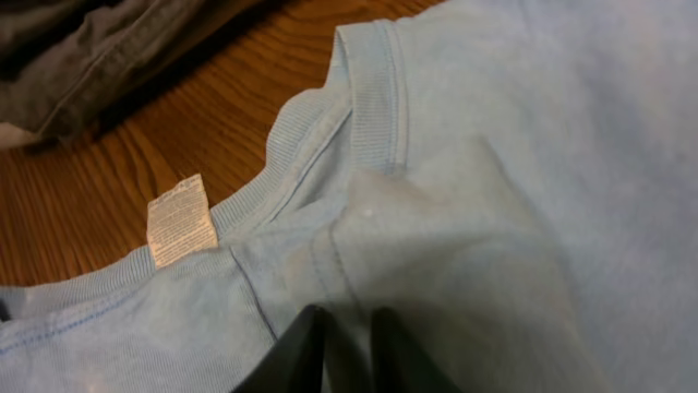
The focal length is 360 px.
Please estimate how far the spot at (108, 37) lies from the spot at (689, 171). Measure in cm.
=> 21.8
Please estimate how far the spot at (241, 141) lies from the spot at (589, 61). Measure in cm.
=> 14.0
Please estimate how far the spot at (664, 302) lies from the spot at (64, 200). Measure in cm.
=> 23.5
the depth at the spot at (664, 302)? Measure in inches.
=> 3.5
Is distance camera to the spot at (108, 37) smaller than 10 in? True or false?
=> True.
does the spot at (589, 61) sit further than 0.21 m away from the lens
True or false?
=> False.
